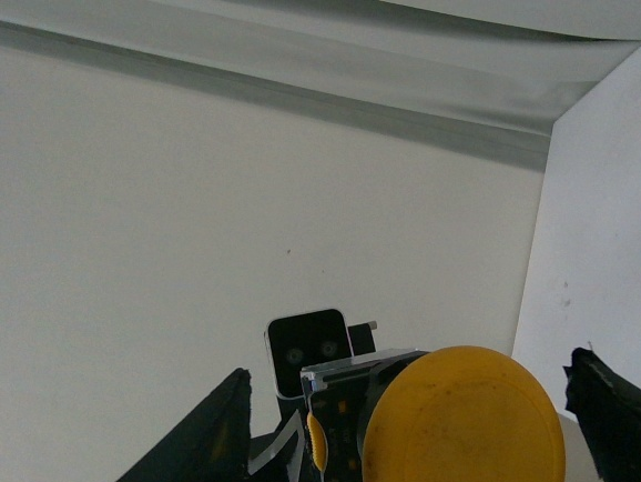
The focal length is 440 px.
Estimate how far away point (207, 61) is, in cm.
71.6
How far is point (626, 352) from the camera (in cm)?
46.5
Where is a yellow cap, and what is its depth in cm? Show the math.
Pixel: (464, 449)
Edges: (365, 439), (562, 439)
Apparent span = 562 - 365 = 197 px
True span ≈ 3.4 cm
Distance from the camera = focal length * true span / apparent span = 440 * 3.4 / 197 = 7.6 cm
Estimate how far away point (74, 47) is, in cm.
76.4
